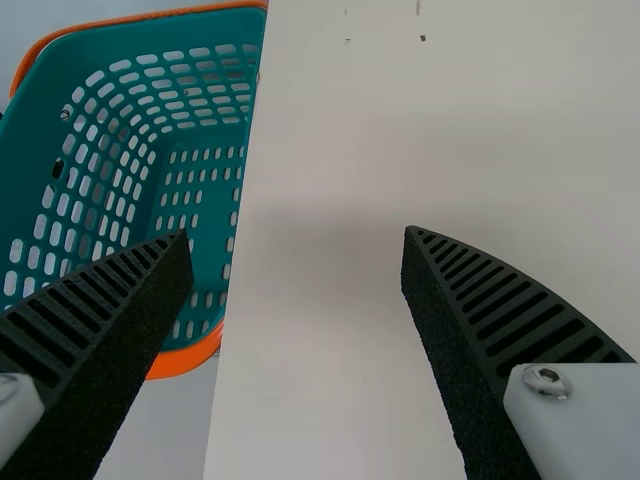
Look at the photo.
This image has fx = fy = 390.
(1) depth check: the point at (x=429, y=451) vs the point at (x=546, y=243), which is farther
Solution: The point at (x=546, y=243).
(2) What's the distance between the point at (x=115, y=80) and the basket located at (x=204, y=214)?
Solution: Around 0.199 m.
(3) Is the point at (x=357, y=445) nearer than 0.3 m to the camera or not?
Solution: Yes.
